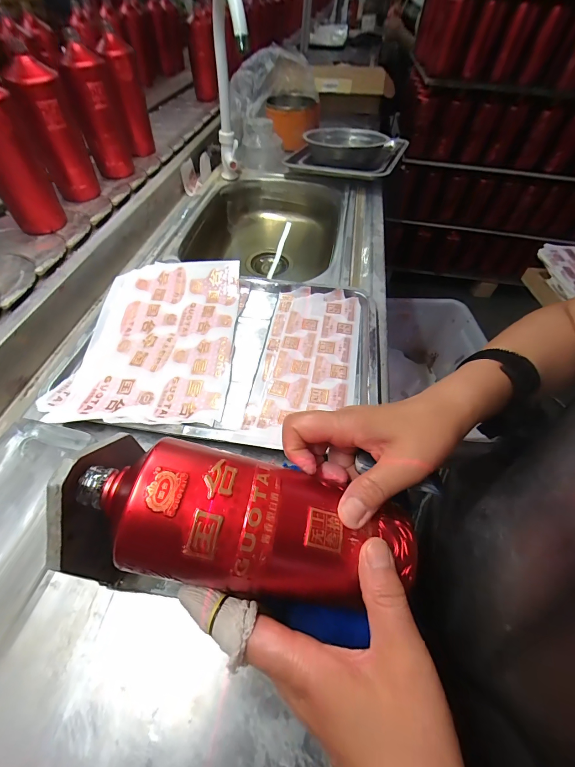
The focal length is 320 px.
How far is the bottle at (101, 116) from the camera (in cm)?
64.0
